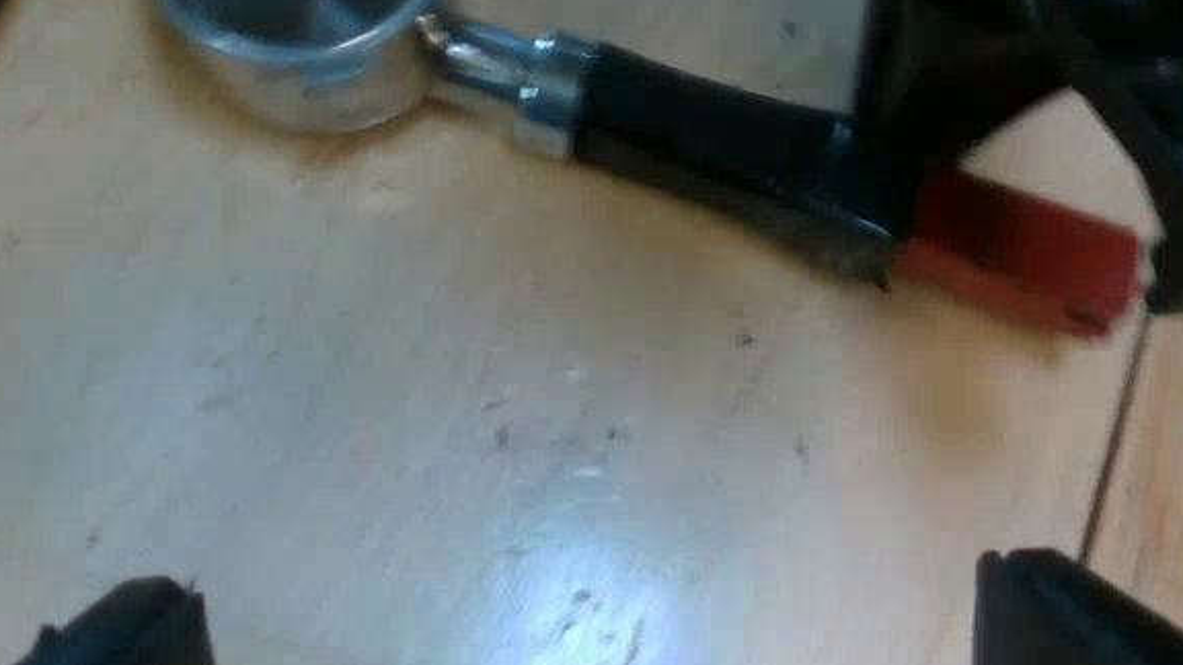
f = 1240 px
> I'm about to grab the dark handle @ (804, 175). How wide is it in cm?
Approximately 2.4 centimetres
> How much distance separates the camera from the dark handle @ (804, 175) in cm?
Approximately 25.0 centimetres
> What's the overall length of the dark handle @ (804, 175) in cm?
Approximately 7.1 centimetres
